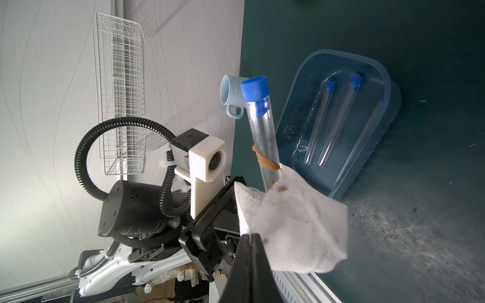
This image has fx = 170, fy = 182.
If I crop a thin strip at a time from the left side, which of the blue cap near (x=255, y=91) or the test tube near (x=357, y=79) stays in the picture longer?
the test tube
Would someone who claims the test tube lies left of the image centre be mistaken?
yes
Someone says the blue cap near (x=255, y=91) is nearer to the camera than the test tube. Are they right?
yes
